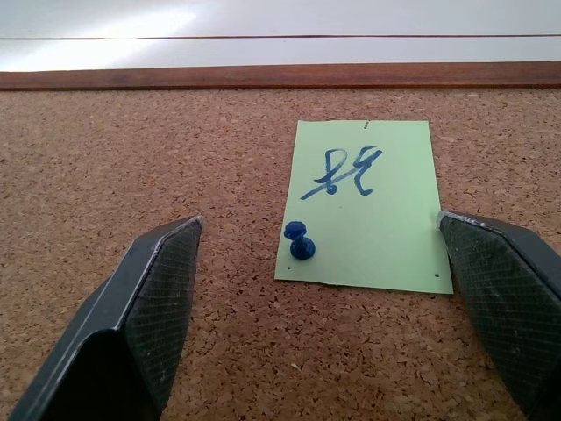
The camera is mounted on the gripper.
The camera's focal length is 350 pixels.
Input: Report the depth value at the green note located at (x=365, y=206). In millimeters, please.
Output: 119 mm
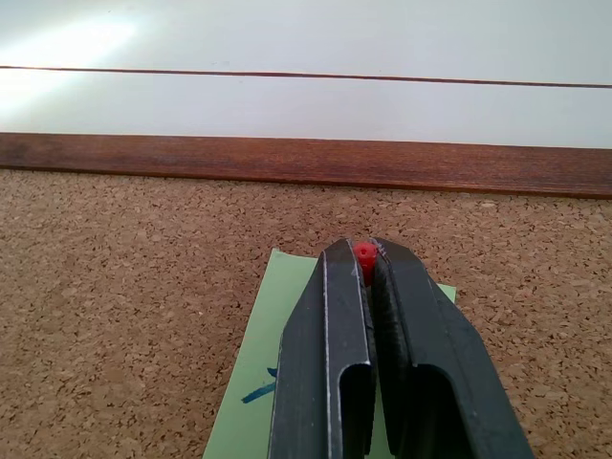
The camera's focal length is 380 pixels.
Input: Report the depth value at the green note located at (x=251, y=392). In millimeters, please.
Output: 95 mm
